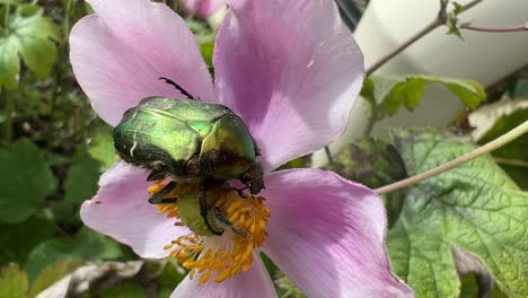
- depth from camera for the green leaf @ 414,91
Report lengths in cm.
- Roughly 16.3 centimetres.
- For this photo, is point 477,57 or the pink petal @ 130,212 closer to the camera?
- The pink petal @ 130,212.
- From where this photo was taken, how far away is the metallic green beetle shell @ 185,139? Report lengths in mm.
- Roughly 114 millimetres.
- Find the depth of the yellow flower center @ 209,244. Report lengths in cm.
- Roughly 12.9 centimetres.
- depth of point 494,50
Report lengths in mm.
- Roughly 165 millimetres.
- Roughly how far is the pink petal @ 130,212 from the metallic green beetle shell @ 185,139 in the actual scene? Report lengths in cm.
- Roughly 2.8 centimetres.
